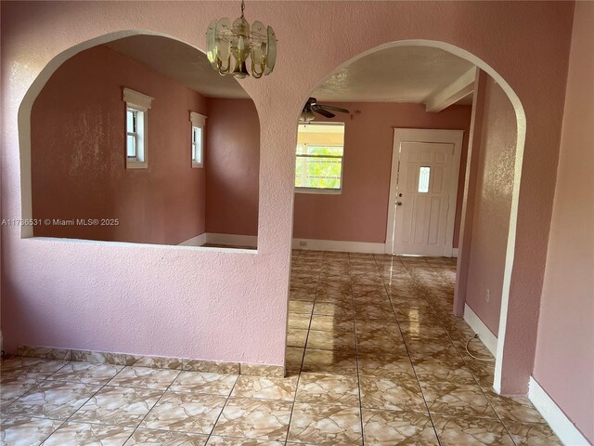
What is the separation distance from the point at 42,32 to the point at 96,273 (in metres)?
1.59

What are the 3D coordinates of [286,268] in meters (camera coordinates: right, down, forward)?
(-0.07, 0.29, 2.70)

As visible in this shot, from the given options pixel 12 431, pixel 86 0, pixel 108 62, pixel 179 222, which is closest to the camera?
pixel 12 431

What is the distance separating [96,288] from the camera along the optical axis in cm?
285

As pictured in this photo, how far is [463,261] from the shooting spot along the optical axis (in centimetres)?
415

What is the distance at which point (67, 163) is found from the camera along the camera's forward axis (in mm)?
3557

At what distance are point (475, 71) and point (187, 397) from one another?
12.5 feet

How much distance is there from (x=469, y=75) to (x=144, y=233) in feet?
13.4

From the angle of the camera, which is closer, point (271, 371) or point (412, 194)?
point (271, 371)

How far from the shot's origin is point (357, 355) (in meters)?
3.21

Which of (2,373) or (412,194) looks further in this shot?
(412,194)

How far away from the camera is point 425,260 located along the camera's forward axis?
21.8 feet

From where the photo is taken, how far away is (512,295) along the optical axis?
8.55 feet

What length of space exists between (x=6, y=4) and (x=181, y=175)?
3.46 meters

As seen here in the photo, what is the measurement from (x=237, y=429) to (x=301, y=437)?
1.15 feet

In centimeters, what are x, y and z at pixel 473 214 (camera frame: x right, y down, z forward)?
(172, -9, 405)

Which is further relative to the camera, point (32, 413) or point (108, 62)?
point (108, 62)

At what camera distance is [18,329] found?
2.96 metres

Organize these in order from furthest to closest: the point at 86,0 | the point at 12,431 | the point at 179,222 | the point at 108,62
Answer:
1. the point at 179,222
2. the point at 108,62
3. the point at 86,0
4. the point at 12,431

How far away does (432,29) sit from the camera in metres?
2.44

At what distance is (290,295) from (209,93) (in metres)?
3.69

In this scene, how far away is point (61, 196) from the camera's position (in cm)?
352

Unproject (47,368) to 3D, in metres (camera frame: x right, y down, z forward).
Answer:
(-1.68, 0.98, 2.81)
